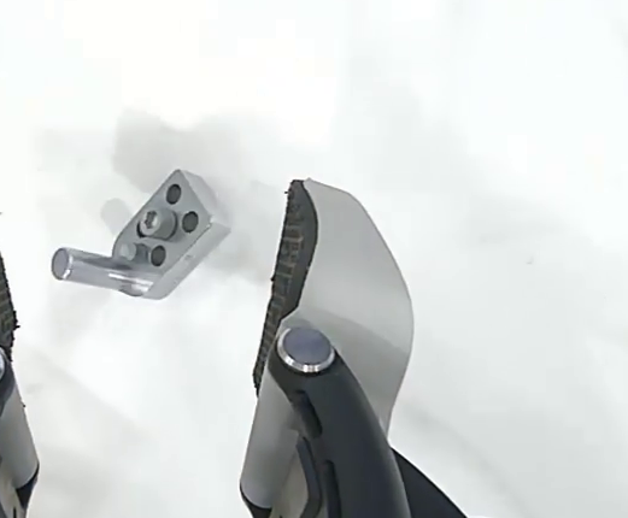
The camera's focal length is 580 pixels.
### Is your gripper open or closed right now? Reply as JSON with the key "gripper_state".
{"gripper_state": "open"}

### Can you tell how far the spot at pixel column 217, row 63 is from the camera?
I'd estimate 16.4 cm.

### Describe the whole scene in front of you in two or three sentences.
A grey metal part with several round holes and a cylindrical rod sticking out of it lies on a plain white surface. My gripper fingers reach in from the bottom and left edges, with dark textured pads on their inner sides. Nothing else is resting on the surface in view.

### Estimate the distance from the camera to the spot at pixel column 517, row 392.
Somewhere near 19.2 cm.

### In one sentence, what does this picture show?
It shows a small grey metal part with holes and a protruding rod on a white surface, with my gripper's fingers in the foreground.

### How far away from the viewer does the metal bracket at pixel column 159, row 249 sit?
Estimated at 16.4 cm.

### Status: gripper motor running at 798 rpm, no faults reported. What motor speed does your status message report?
The gripper motor is running at 798 rpm.

